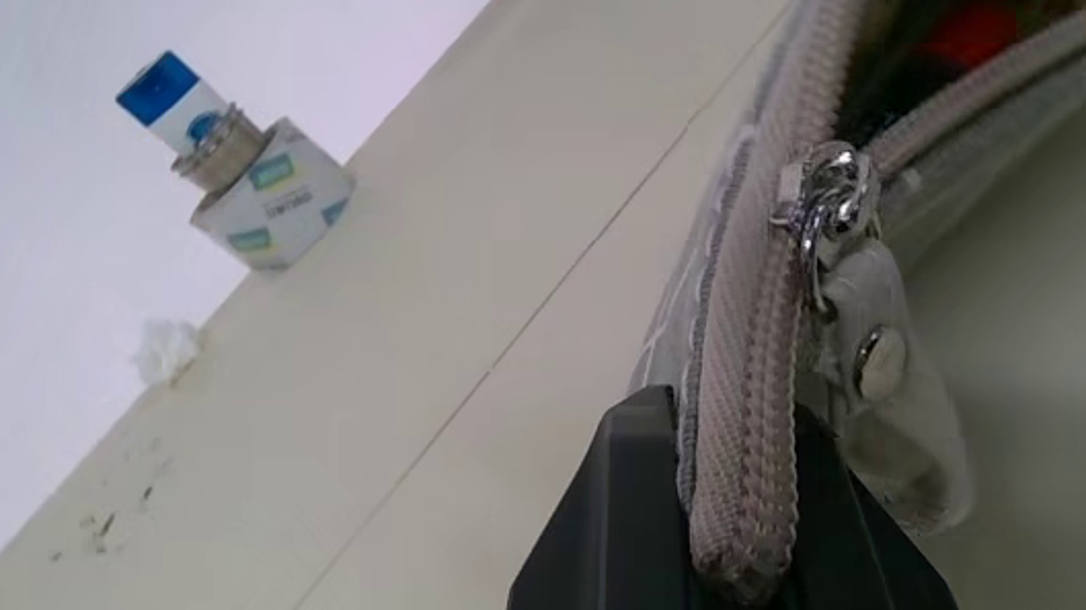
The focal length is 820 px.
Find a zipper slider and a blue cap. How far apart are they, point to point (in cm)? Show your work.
Zipper slider: at (824, 210), depth ≈ 7.2 cm
Blue cap: at (159, 87), depth ≈ 47.7 cm
Difference in the image plane ≈ 32.5 cm
Depth difference = 47.7 - 7.2 = 40.5 cm
Total distance = sqrt(difference in the image plane^2 + depth difference^2) = sqrt(32.5^2 + 40.5^2) = 51.9 cm
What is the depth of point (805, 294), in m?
0.07
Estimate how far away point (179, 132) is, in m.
0.49
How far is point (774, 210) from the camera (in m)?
0.07
